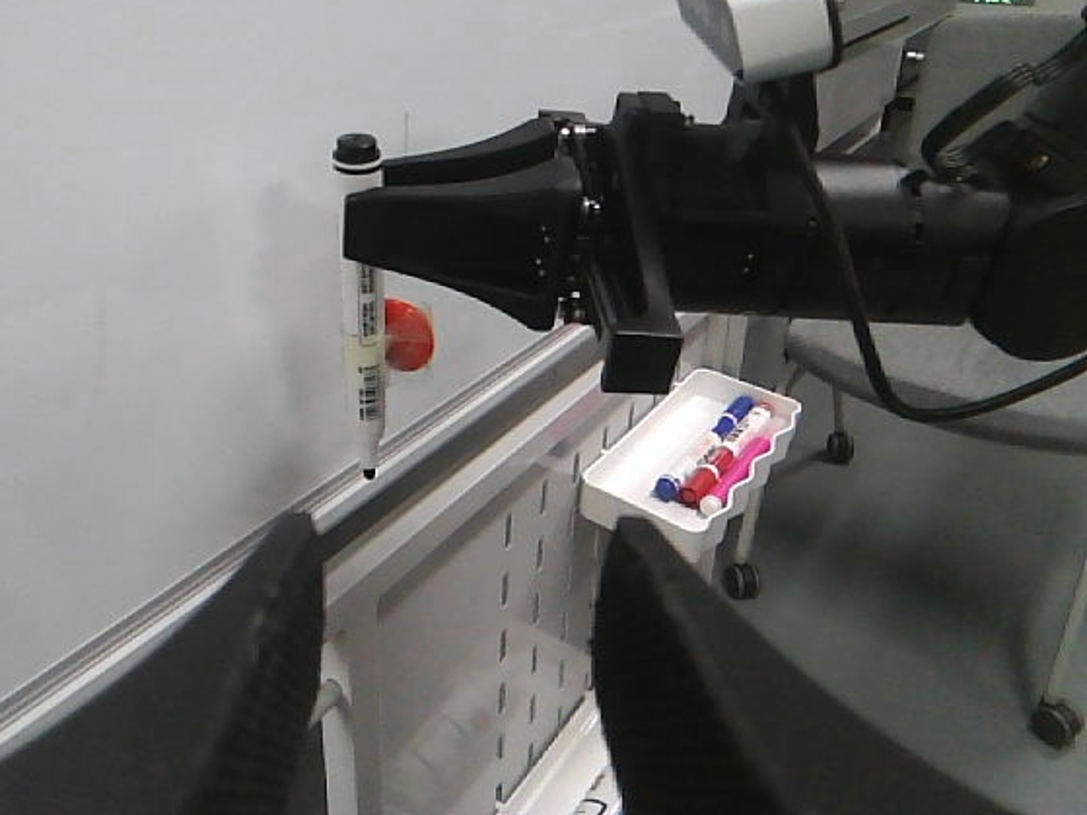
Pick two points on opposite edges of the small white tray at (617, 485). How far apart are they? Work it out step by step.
True span ≈ 9.5 cm
Edge pixels: (642, 423), (747, 502)
Span in the image = √((747 − 642)² + (502 − 423)²) = 131 px
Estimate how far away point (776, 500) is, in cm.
179.3
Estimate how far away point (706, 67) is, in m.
0.623
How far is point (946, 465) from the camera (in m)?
1.914
